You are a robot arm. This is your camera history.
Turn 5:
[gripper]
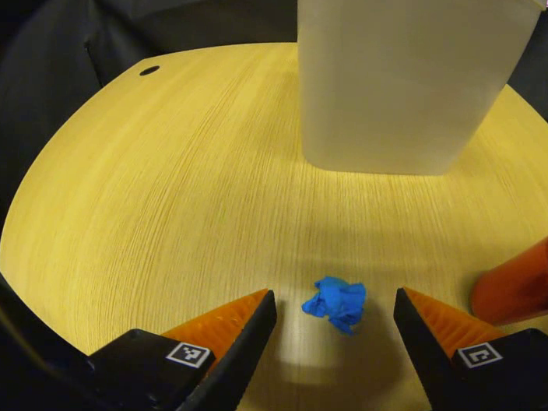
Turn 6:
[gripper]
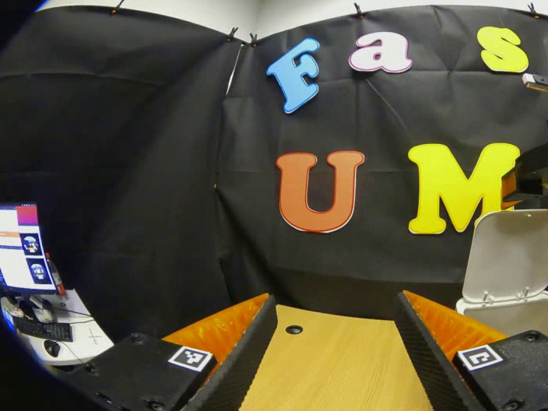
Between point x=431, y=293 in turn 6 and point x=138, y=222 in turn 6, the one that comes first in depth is point x=431, y=293 in turn 6.
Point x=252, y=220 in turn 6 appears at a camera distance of 36.1 in.
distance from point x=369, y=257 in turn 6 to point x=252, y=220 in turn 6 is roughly 17.2 in
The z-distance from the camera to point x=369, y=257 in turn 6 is 28.1 in.
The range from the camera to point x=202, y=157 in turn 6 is 35.4 in.
